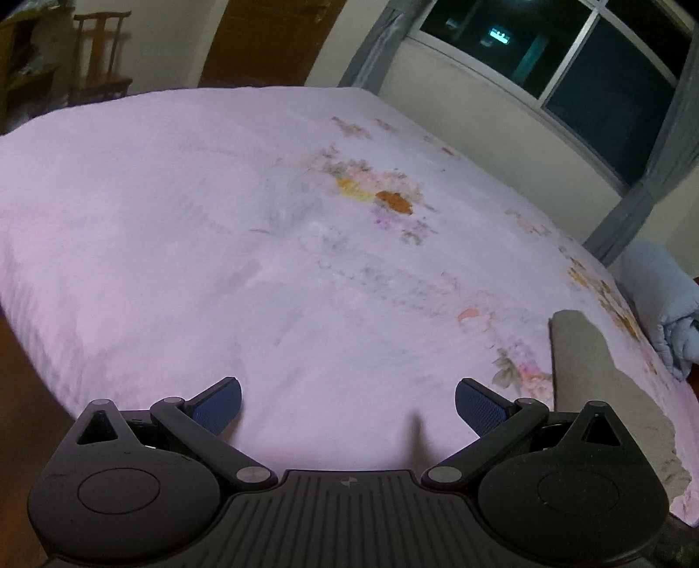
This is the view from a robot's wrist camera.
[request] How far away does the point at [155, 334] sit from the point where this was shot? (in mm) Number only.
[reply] 160
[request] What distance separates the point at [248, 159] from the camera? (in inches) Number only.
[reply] 13.6
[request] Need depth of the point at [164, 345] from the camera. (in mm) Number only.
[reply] 159
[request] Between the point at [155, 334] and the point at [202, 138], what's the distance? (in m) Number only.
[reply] 0.288
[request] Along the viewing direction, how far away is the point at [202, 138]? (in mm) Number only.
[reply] 333
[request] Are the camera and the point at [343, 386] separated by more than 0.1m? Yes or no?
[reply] Yes.
